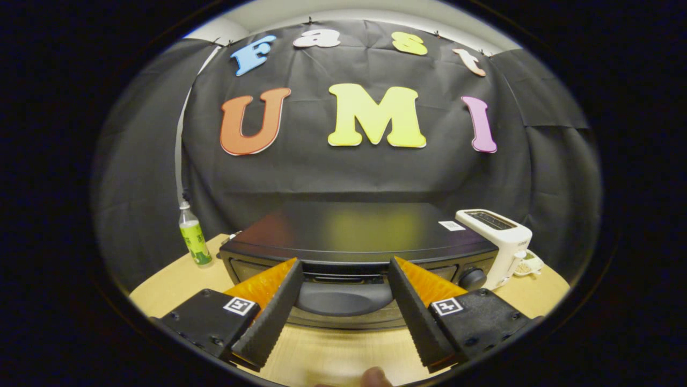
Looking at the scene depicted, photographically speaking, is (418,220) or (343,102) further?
(343,102)

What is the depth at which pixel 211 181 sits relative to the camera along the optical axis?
0.537 meters

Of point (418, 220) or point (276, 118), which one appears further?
point (276, 118)

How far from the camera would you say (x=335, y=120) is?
1.765 ft

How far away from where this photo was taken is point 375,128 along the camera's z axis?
0.543 meters

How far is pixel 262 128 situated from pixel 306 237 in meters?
0.543

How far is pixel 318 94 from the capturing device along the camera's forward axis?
527 mm

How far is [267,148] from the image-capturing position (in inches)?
21.01

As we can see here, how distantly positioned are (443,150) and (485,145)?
9.43 inches

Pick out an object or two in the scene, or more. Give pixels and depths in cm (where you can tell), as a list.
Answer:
- white slot toaster (497,239)
- green drink bottle (193,239)
- curved black handle (343,296): 11.8 cm
- black toaster oven (354,231): 21.3 cm
- small dish (528,265)

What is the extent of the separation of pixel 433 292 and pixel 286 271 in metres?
0.108

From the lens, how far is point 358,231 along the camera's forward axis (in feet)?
0.699

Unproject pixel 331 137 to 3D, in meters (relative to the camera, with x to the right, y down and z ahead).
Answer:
(-0.053, -0.238, 0.540)

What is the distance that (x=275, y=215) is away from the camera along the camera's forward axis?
0.893ft

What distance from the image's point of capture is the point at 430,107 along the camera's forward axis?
538 mm

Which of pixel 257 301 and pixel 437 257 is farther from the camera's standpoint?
pixel 437 257

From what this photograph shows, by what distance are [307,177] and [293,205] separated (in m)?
0.237

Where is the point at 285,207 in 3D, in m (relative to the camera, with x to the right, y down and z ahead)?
(-0.118, 0.014, 0.320)
